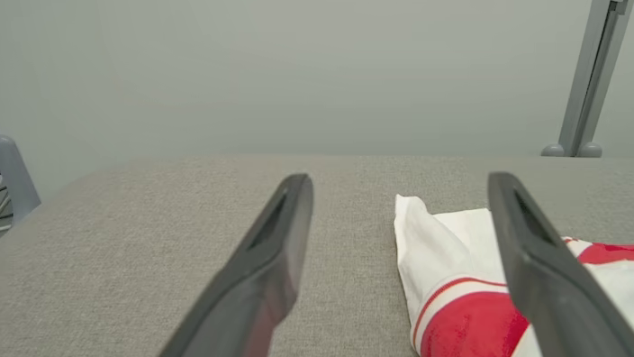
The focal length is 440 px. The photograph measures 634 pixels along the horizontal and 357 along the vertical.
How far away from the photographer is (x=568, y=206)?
35.0 cm

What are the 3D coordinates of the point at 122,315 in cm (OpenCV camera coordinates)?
(-11.7, 8.4, 30.5)

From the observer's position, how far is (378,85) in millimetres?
715

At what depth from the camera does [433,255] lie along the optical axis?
270mm

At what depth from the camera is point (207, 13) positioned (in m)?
0.696

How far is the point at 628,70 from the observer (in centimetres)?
64.0

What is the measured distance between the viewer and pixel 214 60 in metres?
0.736

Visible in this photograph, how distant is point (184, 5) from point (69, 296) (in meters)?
0.499

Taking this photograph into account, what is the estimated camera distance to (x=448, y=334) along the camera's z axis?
0.208 metres

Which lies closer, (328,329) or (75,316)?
(328,329)

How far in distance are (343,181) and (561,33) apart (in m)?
0.473

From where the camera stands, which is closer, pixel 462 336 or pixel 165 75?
pixel 462 336

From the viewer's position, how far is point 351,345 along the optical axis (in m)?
0.259

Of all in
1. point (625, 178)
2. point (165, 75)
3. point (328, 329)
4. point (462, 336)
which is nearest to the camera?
point (462, 336)

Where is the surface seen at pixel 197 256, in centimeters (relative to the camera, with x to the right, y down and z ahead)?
(-8.3, 5.6, 34.5)

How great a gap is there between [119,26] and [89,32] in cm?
4.9

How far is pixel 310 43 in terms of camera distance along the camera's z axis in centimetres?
69.7

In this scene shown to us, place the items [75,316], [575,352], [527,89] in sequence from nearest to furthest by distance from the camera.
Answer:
[575,352] < [75,316] < [527,89]

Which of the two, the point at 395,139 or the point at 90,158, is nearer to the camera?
the point at 395,139

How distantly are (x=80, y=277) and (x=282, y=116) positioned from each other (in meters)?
0.473

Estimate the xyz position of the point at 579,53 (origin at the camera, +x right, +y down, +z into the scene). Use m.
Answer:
(0.424, -0.204, 0.637)

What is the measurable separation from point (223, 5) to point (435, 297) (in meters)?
0.592

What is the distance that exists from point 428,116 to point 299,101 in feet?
0.718
